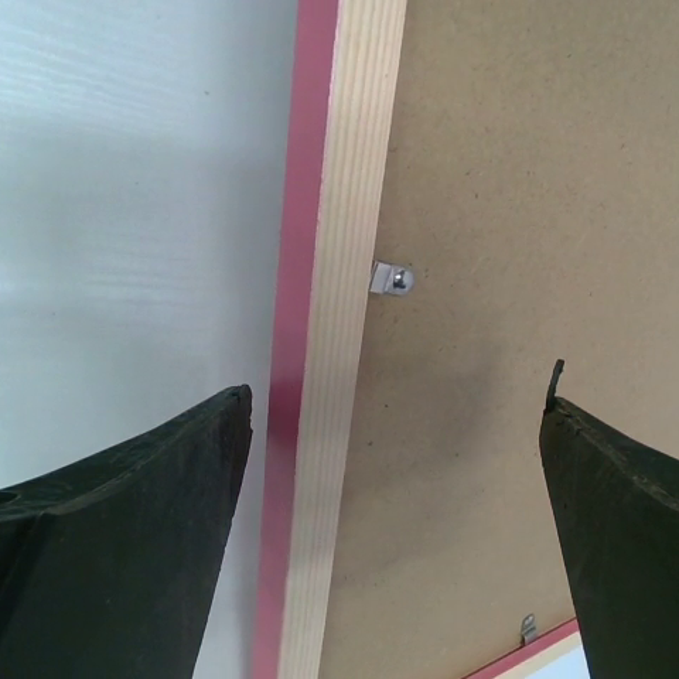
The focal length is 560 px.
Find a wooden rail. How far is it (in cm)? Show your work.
Location: (351, 354)
Edge pixels: (273, 335), (360, 342)
Size in pixels = sqrt((360 - 273)^2 + (342 - 335)^2) = 87 px
Real size ≈ 2.2 cm
Depth = focal length * real size / size in pixels = 560 * 2.2 / 87 = 14.2 cm
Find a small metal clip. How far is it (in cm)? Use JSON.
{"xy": [393, 279], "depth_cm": 15.5}
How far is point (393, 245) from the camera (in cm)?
15.2
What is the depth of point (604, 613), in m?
0.10
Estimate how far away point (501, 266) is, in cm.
17.8
